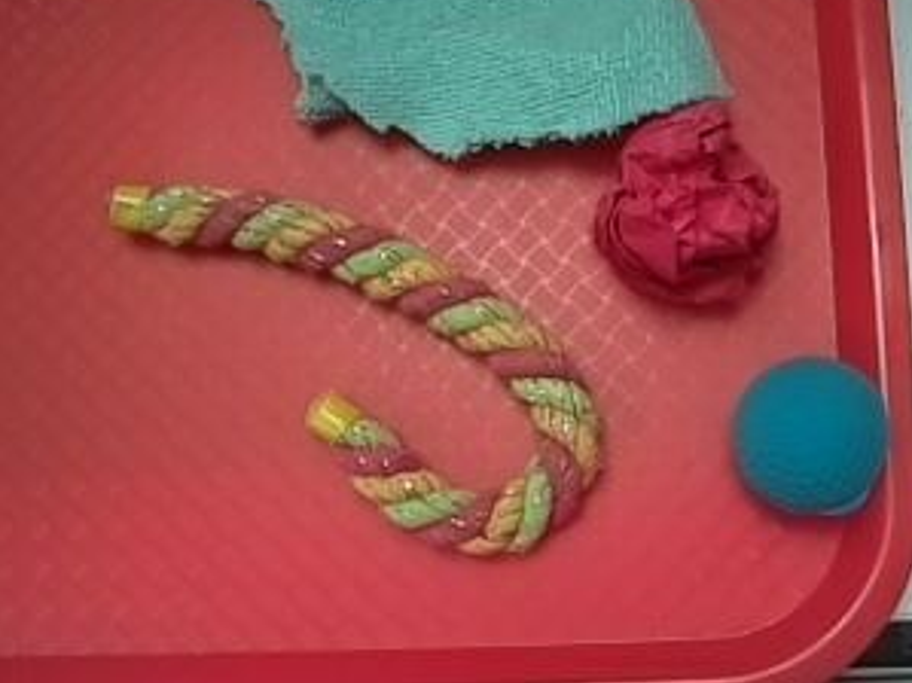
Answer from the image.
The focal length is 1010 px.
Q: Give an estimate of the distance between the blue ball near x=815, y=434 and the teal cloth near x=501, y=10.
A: about 15.8 centimeters
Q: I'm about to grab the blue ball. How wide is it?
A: about 4.2 centimeters
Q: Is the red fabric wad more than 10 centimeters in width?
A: no
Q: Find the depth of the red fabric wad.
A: about 26.7 centimeters
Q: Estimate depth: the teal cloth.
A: about 30.3 centimeters
